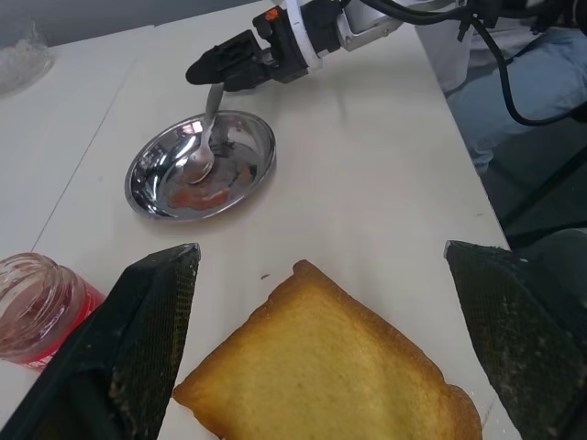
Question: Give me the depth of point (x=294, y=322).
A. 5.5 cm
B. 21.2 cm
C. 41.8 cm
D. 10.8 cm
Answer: B.

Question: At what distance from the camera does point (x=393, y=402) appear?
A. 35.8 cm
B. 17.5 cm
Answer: B.

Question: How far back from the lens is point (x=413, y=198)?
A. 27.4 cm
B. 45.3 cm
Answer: A.

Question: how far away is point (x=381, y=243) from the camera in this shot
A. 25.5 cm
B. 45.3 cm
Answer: A.

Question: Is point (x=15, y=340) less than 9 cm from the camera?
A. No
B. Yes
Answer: A.

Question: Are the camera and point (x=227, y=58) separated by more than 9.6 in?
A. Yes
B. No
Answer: A.

